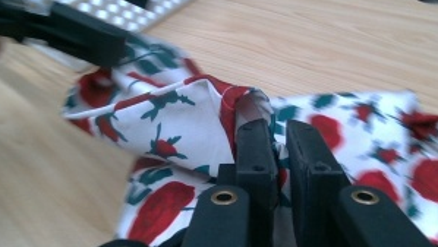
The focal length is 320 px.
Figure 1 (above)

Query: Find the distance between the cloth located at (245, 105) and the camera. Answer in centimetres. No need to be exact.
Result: 11 centimetres
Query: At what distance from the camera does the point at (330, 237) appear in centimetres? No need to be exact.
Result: 7 centimetres
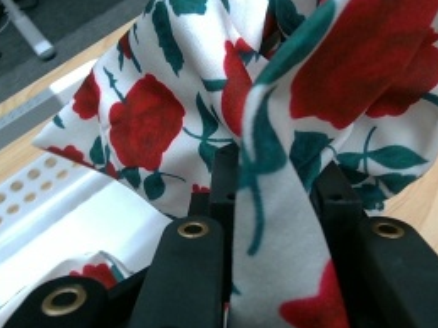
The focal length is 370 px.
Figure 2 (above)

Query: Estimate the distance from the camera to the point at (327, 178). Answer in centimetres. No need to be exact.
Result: 9 centimetres
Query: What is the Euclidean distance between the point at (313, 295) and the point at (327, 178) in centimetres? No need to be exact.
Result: 3 centimetres
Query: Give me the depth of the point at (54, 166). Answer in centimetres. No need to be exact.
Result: 28 centimetres
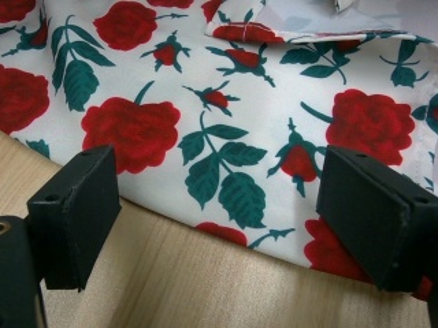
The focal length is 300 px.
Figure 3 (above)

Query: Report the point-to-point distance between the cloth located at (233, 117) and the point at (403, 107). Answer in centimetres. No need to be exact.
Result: 7 centimetres
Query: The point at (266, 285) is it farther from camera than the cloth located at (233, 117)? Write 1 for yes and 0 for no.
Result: 0
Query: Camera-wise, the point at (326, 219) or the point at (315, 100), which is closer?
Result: the point at (326, 219)
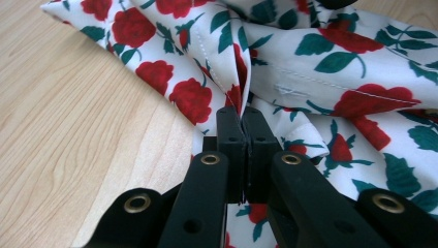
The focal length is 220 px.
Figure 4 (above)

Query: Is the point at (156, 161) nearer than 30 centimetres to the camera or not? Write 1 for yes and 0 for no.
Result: 1
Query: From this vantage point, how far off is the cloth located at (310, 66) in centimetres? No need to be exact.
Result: 11 centimetres
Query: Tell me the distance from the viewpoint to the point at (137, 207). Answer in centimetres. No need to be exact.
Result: 6 centimetres
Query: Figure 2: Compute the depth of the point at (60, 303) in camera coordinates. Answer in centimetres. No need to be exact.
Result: 6 centimetres
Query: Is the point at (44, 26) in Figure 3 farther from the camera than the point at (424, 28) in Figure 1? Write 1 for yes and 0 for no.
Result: 0
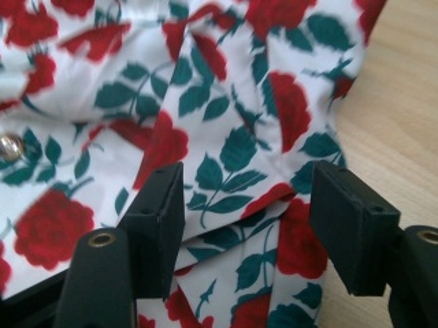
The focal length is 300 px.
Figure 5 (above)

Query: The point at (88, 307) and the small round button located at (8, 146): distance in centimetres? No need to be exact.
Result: 13 centimetres
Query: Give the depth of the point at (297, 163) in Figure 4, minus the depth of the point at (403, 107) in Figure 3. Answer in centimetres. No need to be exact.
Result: -6 centimetres
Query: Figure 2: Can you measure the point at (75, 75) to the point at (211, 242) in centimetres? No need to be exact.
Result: 22 centimetres
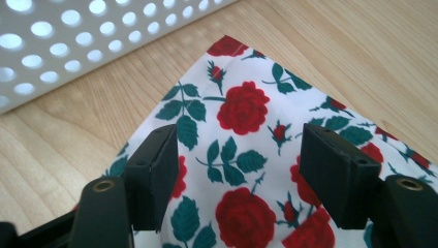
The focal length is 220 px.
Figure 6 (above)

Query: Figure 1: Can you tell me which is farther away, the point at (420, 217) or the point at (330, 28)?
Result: the point at (330, 28)
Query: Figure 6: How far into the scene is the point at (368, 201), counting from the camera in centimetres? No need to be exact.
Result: 7 centimetres
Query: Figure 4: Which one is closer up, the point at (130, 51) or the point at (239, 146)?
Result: the point at (239, 146)
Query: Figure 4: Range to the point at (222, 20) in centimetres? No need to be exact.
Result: 12 centimetres
